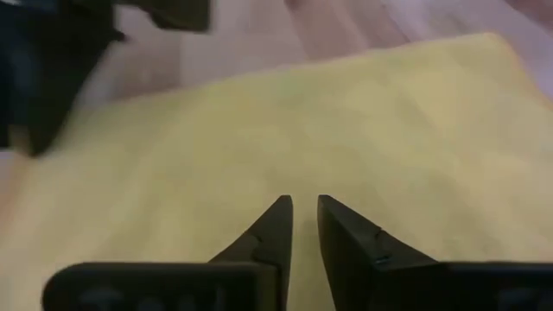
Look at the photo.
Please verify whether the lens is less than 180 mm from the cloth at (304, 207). Yes
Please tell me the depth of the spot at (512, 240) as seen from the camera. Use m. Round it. Approx. 0.12 m
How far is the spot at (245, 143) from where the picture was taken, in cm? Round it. Approx. 15 cm
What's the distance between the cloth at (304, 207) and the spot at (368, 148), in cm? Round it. Approx. 5 cm
